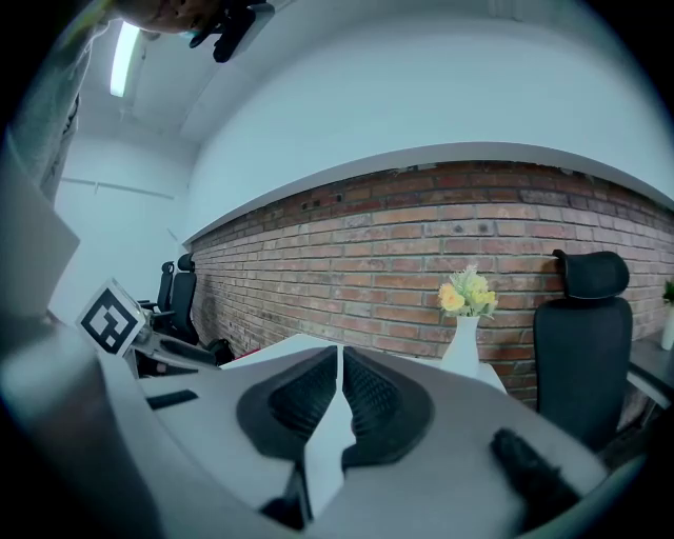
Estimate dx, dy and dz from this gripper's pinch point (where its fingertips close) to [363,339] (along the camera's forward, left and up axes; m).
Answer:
(0.497, -0.110, -0.229)

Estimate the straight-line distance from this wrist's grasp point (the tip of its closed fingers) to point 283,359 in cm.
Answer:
3.4

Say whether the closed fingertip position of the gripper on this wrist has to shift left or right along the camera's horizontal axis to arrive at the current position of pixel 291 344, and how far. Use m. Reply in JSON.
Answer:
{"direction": "left", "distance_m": 0.195}

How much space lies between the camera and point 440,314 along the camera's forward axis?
18.61 inches

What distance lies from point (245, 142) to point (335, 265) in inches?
45.89

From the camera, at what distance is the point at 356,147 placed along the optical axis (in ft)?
1.568

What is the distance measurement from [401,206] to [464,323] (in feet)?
1.420

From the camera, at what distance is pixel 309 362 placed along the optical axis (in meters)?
0.083

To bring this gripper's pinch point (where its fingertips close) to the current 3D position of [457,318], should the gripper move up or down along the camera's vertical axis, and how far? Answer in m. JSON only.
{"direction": "down", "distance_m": 0.073}

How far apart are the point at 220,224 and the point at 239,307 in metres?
0.731

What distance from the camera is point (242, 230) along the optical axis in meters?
1.073

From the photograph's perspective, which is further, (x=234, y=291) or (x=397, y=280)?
(x=234, y=291)

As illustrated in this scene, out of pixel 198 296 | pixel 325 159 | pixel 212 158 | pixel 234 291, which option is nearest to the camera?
pixel 325 159

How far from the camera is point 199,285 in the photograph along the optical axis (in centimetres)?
165.6

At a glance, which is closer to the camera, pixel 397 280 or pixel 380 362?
pixel 380 362

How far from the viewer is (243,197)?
82.1cm

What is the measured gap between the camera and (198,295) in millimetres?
1690

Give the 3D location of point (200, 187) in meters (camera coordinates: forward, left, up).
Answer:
(1.410, 1.620, 0.960)

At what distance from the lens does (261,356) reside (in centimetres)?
52.1

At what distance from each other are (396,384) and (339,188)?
0.734m

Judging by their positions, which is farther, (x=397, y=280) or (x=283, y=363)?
(x=397, y=280)

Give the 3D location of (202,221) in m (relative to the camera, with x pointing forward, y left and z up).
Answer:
(1.219, 1.291, 0.455)

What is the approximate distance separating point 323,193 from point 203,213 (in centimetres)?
134.3

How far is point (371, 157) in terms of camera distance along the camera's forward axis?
459mm

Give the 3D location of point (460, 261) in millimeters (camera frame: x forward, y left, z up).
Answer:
(446, -401, 25)

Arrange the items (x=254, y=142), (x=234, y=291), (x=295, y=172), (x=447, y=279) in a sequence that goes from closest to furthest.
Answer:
(x=447, y=279), (x=295, y=172), (x=254, y=142), (x=234, y=291)

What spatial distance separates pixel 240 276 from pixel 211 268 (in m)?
0.696
